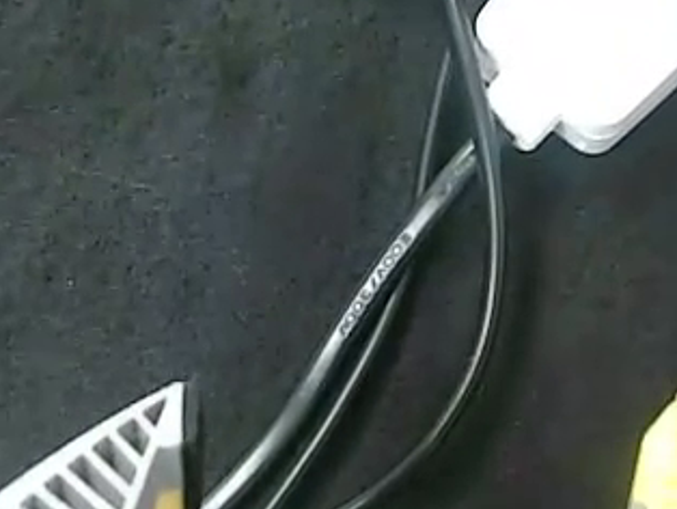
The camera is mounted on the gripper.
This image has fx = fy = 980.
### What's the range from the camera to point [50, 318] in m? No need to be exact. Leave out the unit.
0.17

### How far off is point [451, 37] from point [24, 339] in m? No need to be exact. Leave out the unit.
0.09

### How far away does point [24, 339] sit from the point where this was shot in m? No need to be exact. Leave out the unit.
0.17

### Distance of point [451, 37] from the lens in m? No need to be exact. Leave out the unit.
0.15

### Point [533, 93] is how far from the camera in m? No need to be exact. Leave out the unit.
0.15

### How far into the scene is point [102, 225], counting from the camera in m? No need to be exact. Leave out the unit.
0.17

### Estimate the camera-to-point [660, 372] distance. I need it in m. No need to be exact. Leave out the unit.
0.16

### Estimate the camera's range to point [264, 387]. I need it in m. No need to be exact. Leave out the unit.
0.16

